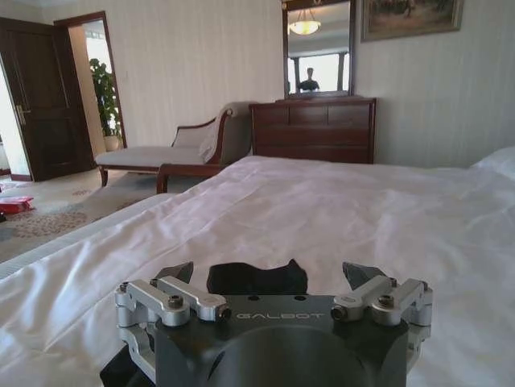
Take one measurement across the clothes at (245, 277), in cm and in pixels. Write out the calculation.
True size ≈ 13.2 cm
Opposite edges: (207, 278), (307, 276)
Size in the image = sqrt((307 - 207)^2 + (278 - 276)^2) = 100 px
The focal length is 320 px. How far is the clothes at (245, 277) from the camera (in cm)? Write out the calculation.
Distance from the camera = focal length * true size / size in the image = 320 * 13.2 / 100 = 42.2 cm
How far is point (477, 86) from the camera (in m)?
2.690
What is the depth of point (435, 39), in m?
2.712
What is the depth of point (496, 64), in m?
2.600
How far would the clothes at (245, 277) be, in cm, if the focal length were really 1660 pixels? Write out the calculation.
Distance from the camera = focal length * true size / size in the image = 1660 * 13.2 / 100 = 219.1 cm
